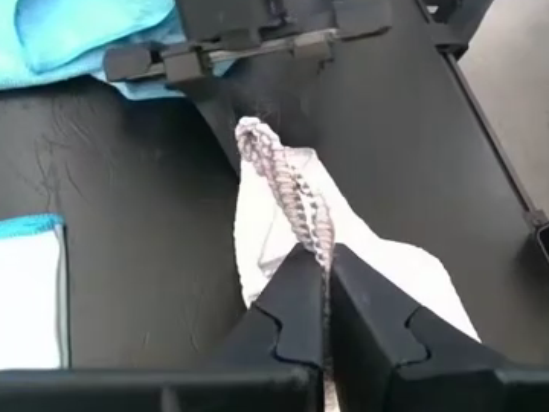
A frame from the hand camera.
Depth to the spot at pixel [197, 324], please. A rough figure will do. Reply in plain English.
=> Close to 0.29 m.
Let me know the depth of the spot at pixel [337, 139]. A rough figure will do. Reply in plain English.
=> That's 0.37 m.
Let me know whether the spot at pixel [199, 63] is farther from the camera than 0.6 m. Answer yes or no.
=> no
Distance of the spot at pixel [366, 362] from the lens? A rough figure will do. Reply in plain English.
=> That's 0.07 m.
